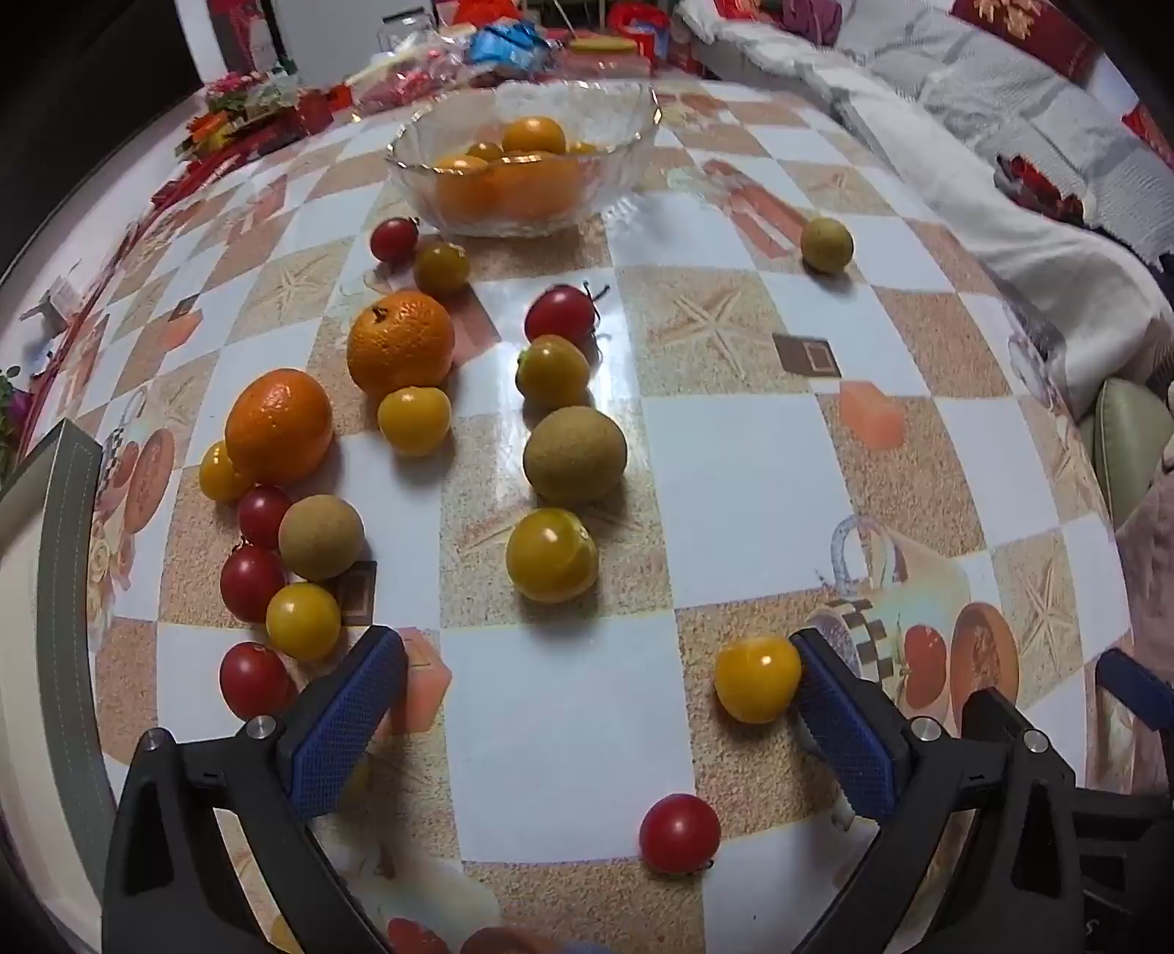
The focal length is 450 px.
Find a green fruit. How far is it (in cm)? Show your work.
Location: (577, 452)
Opposite edges: (536, 489), (614, 422)
Size in pixels = sqrt((614 - 536)^2 + (489 - 422)^2) = 103 px
True size: about 2.6 cm
Distance = focal length * true size / size in pixels = 450 * 2.6 / 103 = 11.4 cm
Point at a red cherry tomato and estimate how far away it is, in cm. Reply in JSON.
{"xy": [679, 829], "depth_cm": 8.1}
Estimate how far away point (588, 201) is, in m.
0.150
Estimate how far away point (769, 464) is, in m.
0.128
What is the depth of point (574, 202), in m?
0.147
